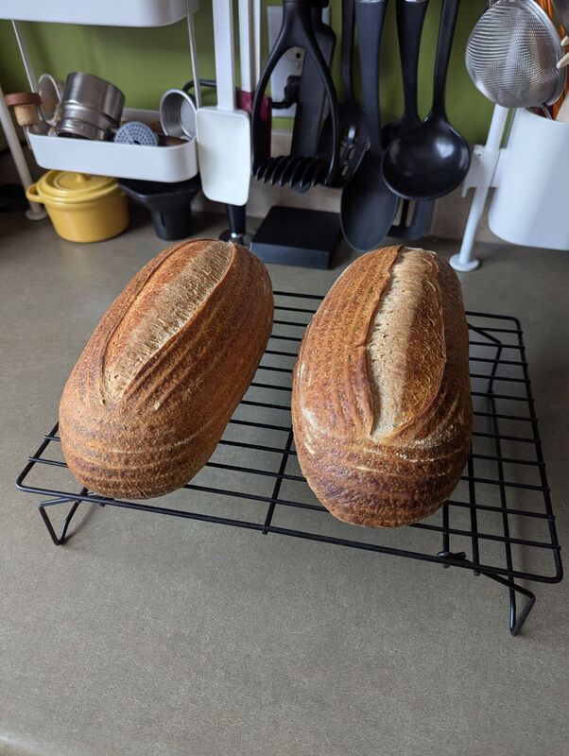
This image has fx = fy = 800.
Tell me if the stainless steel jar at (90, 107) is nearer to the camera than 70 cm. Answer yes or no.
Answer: No
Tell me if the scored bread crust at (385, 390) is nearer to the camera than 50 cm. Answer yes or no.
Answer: No
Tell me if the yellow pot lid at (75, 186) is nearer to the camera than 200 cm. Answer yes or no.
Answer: Yes
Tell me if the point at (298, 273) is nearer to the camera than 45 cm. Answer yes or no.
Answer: No
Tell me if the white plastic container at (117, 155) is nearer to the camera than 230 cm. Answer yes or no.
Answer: Yes
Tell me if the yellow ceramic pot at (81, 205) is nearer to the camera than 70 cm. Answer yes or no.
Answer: No
